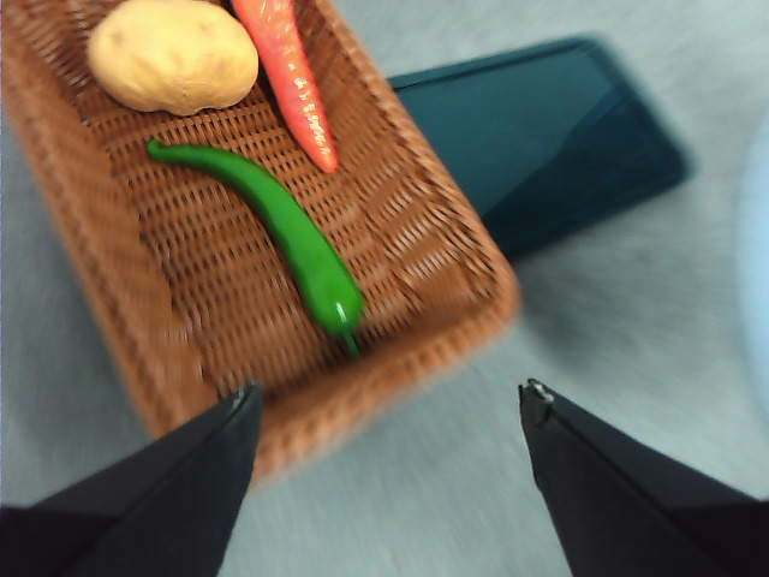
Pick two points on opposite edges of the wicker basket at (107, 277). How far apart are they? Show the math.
Physical size ≈ 20.7 cm
Edges: (81, 277), (385, 80)
Apparent size = √((385 − 81)² + (277 − 80)²) = 362 px
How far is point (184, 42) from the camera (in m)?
0.309
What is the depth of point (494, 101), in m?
0.445
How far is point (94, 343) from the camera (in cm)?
29.5
